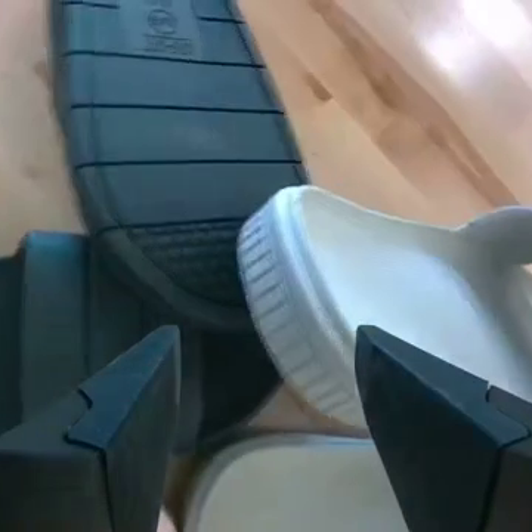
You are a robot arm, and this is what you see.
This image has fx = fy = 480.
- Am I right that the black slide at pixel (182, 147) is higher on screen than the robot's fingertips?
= yes
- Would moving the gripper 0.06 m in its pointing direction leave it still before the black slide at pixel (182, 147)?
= yes
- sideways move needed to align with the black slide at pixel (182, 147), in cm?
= left by 3.0
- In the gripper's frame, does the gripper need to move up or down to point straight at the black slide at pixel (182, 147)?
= up
